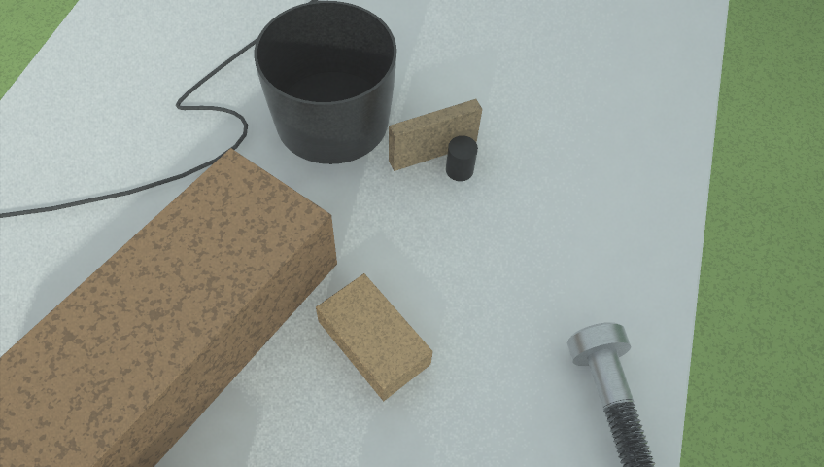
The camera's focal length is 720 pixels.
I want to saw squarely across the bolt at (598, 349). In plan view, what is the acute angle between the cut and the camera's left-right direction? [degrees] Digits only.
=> 13
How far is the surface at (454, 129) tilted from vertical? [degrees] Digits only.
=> 0
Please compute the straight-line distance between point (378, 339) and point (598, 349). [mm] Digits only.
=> 139
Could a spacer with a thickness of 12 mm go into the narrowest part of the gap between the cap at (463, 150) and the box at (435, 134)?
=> No
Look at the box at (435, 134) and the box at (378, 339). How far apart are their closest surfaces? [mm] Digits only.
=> 102
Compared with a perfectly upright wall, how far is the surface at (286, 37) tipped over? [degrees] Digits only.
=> 3
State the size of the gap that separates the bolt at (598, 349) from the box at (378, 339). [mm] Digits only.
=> 89
